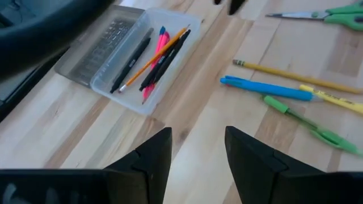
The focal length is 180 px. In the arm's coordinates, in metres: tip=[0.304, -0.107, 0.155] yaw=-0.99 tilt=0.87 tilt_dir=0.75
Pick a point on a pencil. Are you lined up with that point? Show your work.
Pencil: pixel (294, 76)
Going straight down, the gripper lands at: (214, 174)
Offset right in the image ≈ 0.137 m
Offset up in the image ≈ 0.138 m
Image right, in the arm's axes = (cos(yaw), sin(yaw)) = (cos(-0.99), sin(-0.99)) = (0.549, -0.836)
Image up, in the arm's axes = (-sin(yaw), cos(yaw)) = (0.836, 0.549)
Move = offset right × image right + offset up × image up = 0.137 × (0.549, -0.836) + 0.138 × (0.836, 0.549) = (0.191, -0.039) m
Target = tip + move = (0.304, -0.107) + (0.191, -0.039) = (0.495, -0.146) m
Distance to move = √(0.191² + (-0.039)²) = 0.195 m
Lined up (within 0.02 m)? 0.195 ≥ 0.02, so no
